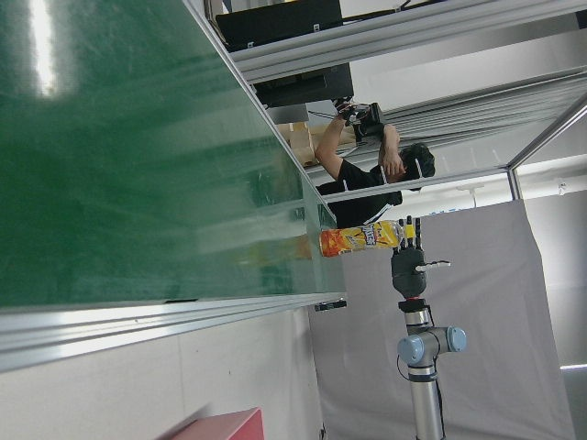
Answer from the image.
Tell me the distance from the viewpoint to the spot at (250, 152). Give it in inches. 19.3 inches
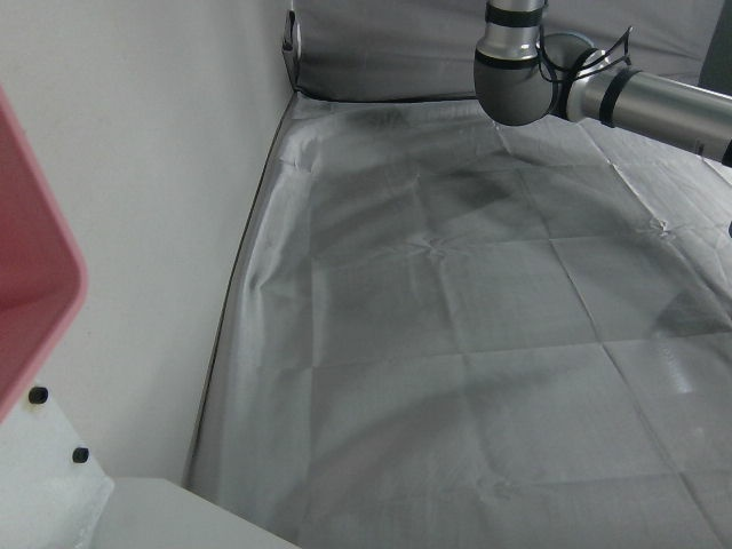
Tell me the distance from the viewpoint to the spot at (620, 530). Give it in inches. 19.3 inches
